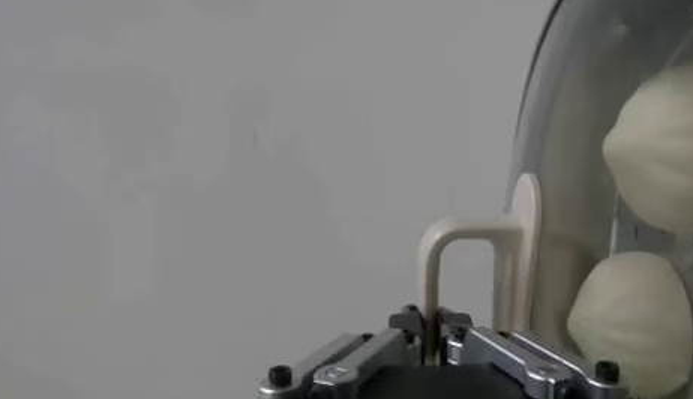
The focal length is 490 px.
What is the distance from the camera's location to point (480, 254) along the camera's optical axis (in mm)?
526

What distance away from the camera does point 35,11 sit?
0.595m

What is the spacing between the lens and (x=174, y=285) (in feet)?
1.782

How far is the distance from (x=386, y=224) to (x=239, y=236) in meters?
0.159

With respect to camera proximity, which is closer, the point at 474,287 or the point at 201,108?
the point at 474,287

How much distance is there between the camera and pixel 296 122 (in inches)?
22.16

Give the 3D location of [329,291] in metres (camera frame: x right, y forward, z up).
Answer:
(-0.017, 0.539, -0.100)

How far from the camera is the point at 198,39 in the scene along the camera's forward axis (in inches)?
22.91

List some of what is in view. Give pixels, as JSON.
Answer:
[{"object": "glass lid", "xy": [566, 102]}]

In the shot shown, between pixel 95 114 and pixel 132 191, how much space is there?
3.81 inches

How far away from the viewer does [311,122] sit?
1.845 ft

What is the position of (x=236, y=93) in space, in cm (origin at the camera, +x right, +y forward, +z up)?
(-12.2, 57.0, 11.8)

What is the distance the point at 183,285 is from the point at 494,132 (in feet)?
1.235

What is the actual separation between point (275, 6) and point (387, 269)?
32.9 cm

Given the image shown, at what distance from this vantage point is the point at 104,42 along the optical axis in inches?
23.10

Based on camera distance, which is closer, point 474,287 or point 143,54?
point 474,287

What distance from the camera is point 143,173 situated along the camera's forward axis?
56.1cm
